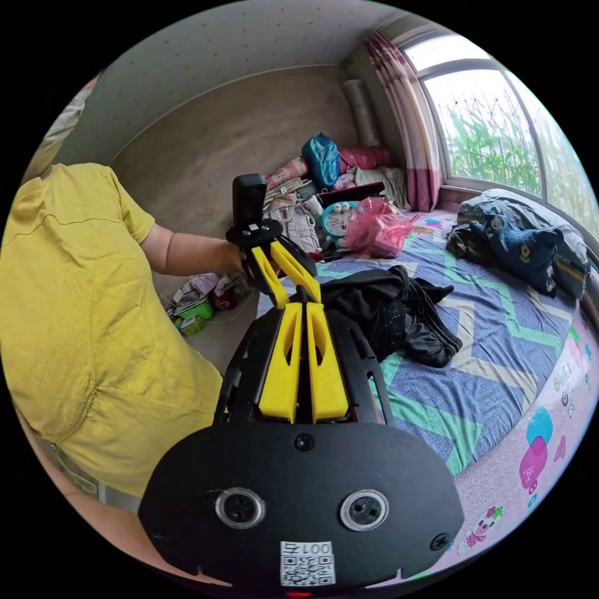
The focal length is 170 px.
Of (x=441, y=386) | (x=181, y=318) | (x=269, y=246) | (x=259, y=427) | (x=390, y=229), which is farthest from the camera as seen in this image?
(x=181, y=318)

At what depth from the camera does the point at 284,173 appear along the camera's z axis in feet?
4.89

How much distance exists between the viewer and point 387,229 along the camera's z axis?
2.769ft

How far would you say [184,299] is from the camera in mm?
2616

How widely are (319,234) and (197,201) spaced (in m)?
1.78

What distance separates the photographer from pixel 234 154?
1.58 metres

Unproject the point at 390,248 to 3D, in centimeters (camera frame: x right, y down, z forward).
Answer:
(48.7, -30.6, 84.9)

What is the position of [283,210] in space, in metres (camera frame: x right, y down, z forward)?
(-0.121, -0.683, 1.159)

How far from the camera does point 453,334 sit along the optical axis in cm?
42.9

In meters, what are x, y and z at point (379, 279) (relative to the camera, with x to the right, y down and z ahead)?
(0.273, -0.089, 0.563)

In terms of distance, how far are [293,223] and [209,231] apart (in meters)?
1.51

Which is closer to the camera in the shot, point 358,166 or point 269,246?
point 269,246

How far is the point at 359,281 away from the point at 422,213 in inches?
64.01

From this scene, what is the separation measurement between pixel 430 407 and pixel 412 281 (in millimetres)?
439

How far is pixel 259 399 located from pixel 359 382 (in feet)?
0.14

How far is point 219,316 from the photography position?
2.63m

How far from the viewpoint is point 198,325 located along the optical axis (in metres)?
2.49

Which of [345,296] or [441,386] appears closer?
[441,386]

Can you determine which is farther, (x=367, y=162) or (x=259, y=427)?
(x=367, y=162)

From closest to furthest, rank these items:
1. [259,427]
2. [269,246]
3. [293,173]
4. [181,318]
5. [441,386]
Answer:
[259,427] → [269,246] → [441,386] → [293,173] → [181,318]

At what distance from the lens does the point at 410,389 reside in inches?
14.50

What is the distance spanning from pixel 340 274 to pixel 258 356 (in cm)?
84.0

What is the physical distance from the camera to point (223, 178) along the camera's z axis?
1.72 m
